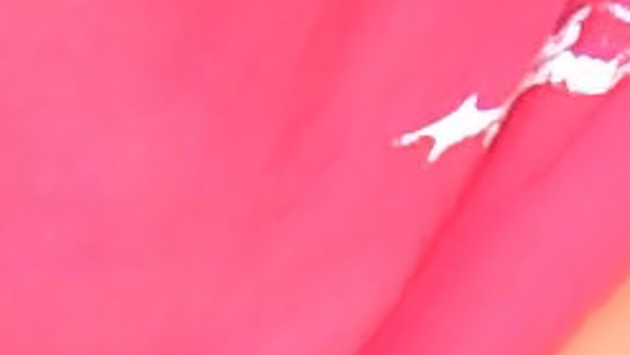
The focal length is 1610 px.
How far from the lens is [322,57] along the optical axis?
274mm

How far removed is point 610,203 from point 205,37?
11.9 centimetres

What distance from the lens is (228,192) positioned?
29.2cm

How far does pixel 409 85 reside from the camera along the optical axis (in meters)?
0.290

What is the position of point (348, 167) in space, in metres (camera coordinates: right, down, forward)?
(0.006, -0.002, 0.301)

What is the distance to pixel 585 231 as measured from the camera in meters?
0.347

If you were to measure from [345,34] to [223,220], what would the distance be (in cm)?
4.7

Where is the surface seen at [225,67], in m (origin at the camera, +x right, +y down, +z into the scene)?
(-0.015, -0.018, 0.266)

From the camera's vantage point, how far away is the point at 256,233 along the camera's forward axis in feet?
1.003

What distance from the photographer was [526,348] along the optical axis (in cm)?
37.1

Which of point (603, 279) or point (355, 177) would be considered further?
point (603, 279)

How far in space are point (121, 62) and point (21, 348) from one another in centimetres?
9.8

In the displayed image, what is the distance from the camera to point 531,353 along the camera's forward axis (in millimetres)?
373

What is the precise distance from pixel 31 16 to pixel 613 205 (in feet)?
0.472

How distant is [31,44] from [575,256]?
0.474 ft

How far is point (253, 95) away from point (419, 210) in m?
0.057

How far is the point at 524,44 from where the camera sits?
0.294 meters

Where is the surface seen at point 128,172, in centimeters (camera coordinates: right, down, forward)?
(-3.2, -0.1, 28.3)

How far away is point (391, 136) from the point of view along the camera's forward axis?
29.8 cm
